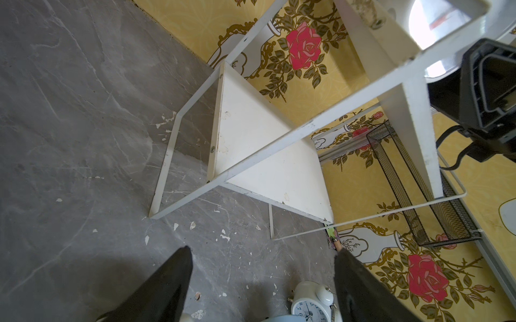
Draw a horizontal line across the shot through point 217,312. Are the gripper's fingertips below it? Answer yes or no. no
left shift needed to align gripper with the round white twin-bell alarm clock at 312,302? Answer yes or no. no
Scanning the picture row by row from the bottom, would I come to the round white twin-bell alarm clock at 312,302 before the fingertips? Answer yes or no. yes
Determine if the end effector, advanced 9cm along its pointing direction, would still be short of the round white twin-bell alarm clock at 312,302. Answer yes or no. yes
